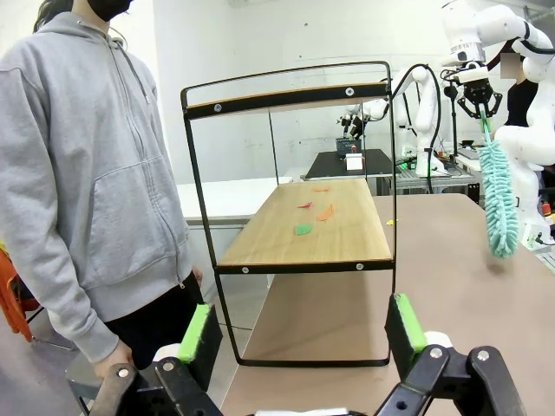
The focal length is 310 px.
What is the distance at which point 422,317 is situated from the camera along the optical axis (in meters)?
0.446

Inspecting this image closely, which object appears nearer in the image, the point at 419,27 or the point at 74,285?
the point at 74,285

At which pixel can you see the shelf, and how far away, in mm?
(303, 229), 429 mm

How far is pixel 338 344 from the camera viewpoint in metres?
0.423

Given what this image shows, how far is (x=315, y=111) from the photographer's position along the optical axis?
3270mm

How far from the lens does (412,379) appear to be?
0.083 m

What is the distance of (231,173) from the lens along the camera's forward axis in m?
2.969

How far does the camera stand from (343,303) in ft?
1.689

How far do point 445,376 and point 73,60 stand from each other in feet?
1.897

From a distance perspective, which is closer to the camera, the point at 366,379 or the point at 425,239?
the point at 366,379

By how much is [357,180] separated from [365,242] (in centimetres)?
31.7

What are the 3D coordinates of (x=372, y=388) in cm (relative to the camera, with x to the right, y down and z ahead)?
(10.8, 20.1, 33.6)

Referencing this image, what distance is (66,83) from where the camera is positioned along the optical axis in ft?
1.187

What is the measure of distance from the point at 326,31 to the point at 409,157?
1.717 m

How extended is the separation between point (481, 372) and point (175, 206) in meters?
0.632

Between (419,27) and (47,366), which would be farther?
(419,27)

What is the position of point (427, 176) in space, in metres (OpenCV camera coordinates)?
(0.911, -0.303, 1.838)

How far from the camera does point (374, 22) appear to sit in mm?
2765
